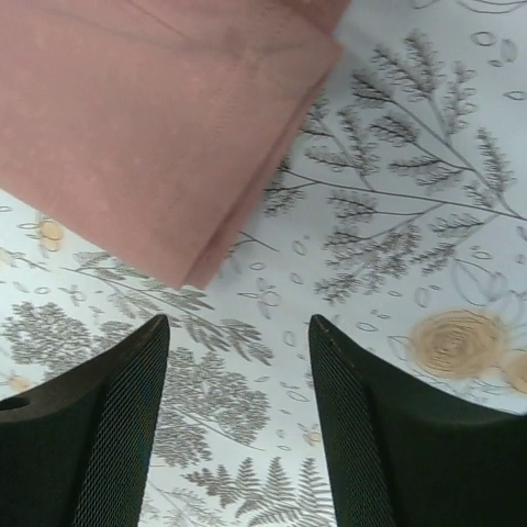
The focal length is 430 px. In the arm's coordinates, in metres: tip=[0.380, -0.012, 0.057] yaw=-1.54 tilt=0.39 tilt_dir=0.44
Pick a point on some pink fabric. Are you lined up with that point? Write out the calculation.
Pink fabric: at (139, 120)
Spot straight below the gripper: (256, 261)
Gap right in the picture ~ -0.046 m
Gap up in the picture ~ 0.058 m
Picture right, in the arm's axes = (cos(yaw), sin(yaw)) = (cos(-1.54), sin(-1.54)) = (0.031, -1.000)
Picture up, in the arm's axes = (-sin(yaw), cos(yaw)) = (1.000, 0.031)
Move = gap right * picture right + gap up * picture up = -0.046 * (0.031, -1.000) + 0.058 * (1.000, 0.031) = (0.057, 0.048) m
Target = tip + move = (0.380, -0.012) + (0.057, 0.048) = (0.437, 0.036) m
Distance to move = sqrt(0.057**2 + 0.048**2) = 0.075 m
Lined up (within 0.02 m)? 0.075 >= 0.02, so no
